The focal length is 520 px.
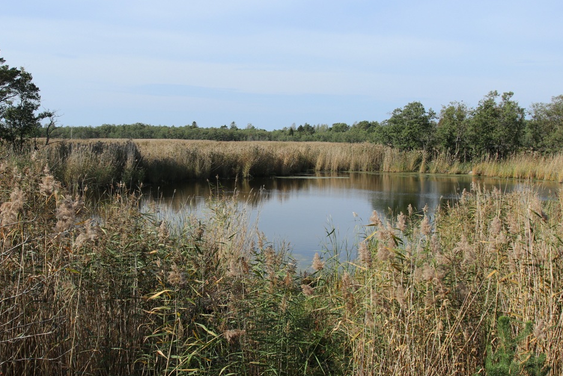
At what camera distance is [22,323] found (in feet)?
9.19

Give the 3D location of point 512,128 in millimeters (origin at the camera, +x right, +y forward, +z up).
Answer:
(12235, 29011, 3150)

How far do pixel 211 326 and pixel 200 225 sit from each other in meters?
1.22

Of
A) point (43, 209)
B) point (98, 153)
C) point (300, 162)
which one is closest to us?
point (43, 209)

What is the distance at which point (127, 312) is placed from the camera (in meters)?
3.11

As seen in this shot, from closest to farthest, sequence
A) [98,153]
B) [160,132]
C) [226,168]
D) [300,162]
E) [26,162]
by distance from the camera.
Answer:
[26,162]
[98,153]
[226,168]
[300,162]
[160,132]

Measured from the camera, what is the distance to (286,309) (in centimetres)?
299

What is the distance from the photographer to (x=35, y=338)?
109 inches

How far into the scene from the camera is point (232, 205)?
799 cm

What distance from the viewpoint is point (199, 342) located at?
2.74m

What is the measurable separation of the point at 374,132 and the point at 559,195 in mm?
23748

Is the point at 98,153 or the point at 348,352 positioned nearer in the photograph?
the point at 348,352

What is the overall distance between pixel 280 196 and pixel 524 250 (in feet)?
48.0

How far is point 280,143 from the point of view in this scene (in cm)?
4224

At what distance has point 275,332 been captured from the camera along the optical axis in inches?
120

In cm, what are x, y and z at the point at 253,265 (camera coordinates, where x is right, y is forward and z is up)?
(-22, 391, -58)

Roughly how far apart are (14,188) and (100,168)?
10727 millimetres

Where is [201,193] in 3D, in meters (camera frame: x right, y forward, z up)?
(-2.69, 17.31, -0.18)

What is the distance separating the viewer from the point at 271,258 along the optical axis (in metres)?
3.20

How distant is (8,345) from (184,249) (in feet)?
4.77

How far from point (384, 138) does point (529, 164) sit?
1028 cm

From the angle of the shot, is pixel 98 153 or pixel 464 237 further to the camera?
pixel 98 153

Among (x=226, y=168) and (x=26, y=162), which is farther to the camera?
(x=226, y=168)
